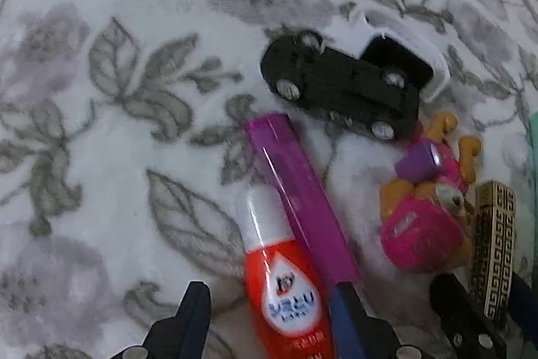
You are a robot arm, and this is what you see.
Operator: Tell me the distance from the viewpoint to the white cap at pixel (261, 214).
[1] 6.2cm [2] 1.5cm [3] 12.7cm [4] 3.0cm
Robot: 3
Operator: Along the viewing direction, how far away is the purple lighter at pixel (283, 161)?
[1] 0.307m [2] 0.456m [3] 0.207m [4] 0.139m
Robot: 4
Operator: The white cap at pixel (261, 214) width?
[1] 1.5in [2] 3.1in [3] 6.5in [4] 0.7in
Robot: 4
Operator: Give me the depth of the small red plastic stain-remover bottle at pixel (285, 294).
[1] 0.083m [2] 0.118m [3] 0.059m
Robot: 2
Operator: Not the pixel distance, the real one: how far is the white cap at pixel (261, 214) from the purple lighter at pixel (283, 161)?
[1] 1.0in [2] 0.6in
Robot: 1
